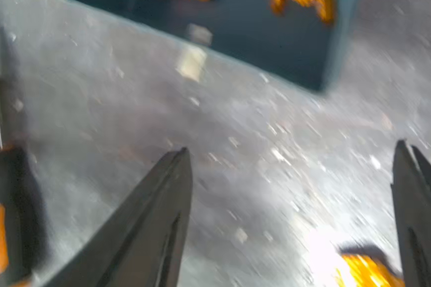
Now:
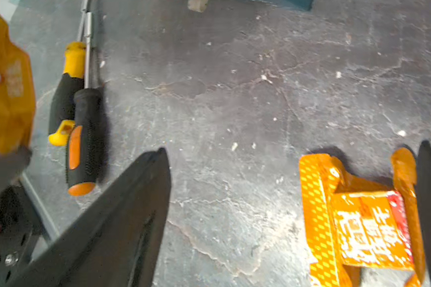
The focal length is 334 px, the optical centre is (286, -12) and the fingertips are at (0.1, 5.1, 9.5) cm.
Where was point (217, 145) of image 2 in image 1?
[217, 233]
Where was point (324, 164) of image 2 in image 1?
[367, 270]
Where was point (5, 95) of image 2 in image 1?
out of view
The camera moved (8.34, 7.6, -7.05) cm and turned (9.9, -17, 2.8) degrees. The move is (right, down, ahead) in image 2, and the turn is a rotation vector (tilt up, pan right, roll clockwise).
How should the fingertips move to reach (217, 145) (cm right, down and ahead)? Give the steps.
Same point in image 1: (217, 233)
Lens distortion: small
With the camera's turn undone = (217, 233) rotated by (-9.9, 17, -2.8) degrees = (330, 333)
Parallax in y = 333 - 145 = 188 px
Pixels from centre = 333 - (-12) = 345 px
Depth = (focal length * move down - pixels from centre * move ahead) / parallax = (334 * 7.6 - 345 * (-7.05)) / 188 = (2538.4 - (-2432.25)) / 188 = 4970.65 / 188 = 26.4 cm
Right of the camera ≈ -5.4 cm
Down from the camera ≈ 11.6 cm
From the fingertips = (right, down, depth) - fingertips = (-5.4, 11.6, 26.4) - (0.1, 5.1, 9.5) = (-5.5, 6.5, 16.9) cm
Between the fingers? no
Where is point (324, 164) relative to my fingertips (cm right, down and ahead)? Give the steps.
Same point in image 1: (367, 270)
Lens distortion: small
With the camera's turn undone = (367, 270) rotated by (-9.9, 17, -2.8) degrees = (538, 438)
Parallax in y = 438 - 164 = 274 px
Pixels from centre = 438 - (-12) = 450 px
Depth = (focal length * move down - pixels from centre * move ahead) / parallax = (334 * 7.6 - 450 * (-7.05)) / 274 = (2538.4 - (-3172.5)) / 274 = 5710.9 / 274 = 20.8 cm
Right of the camera ≈ 2.4 cm
Down from the camera ≈ 10.2 cm
From the fingertips = (right, down, depth) - fingertips = (2.4, 10.2, 20.8) - (0.1, 5.1, 9.5) = (2.3, 5.1, 11.3) cm
Between the fingers? no
